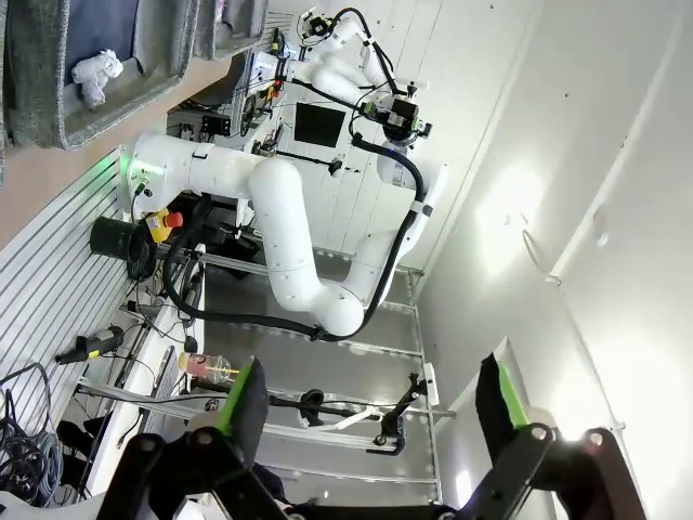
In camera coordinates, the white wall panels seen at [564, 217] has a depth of 2131 millimeters.
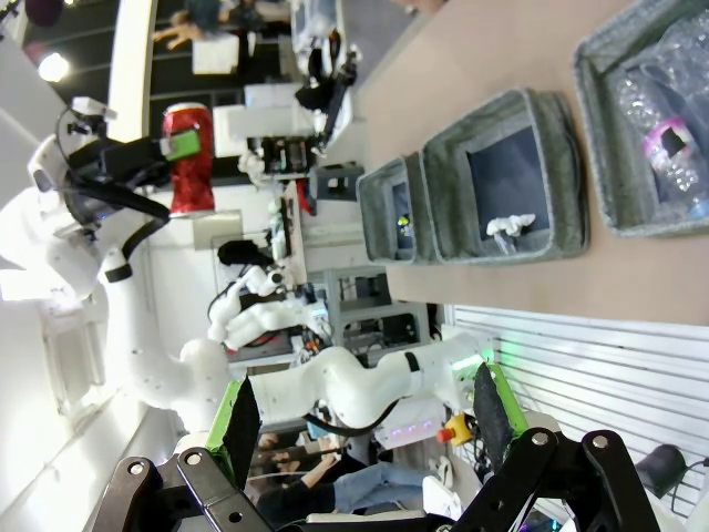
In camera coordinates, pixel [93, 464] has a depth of 2135 millimeters.
